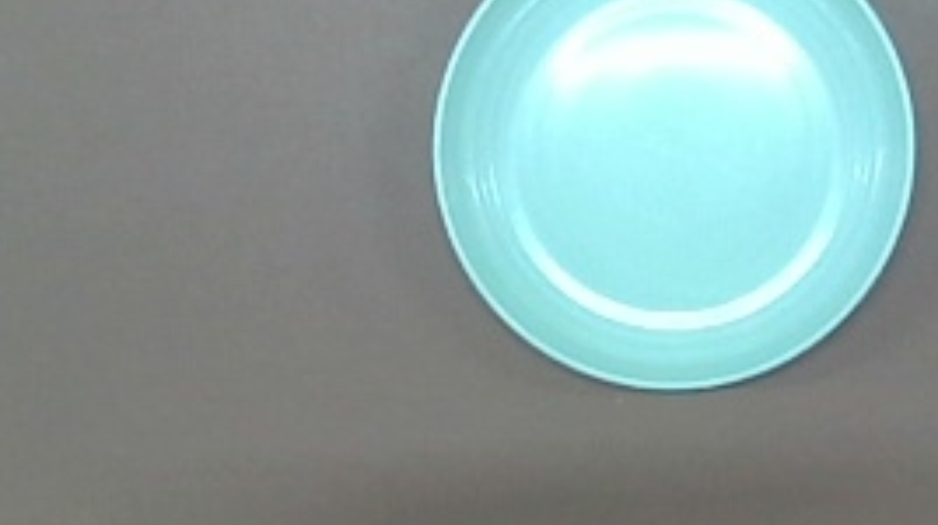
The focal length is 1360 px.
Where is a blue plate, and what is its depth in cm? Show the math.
Location: (677, 117)
Edge pixels: (435, 148), (911, 148)
Apparent size = 911 - 435 = 476 px
Real size ~ 19.5 cm
Depth = focal length * real size / apparent size = 1360 * 19.5 / 476 = 55.7 cm
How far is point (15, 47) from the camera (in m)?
0.588
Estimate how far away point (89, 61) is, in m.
0.587
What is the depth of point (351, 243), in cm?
59.0
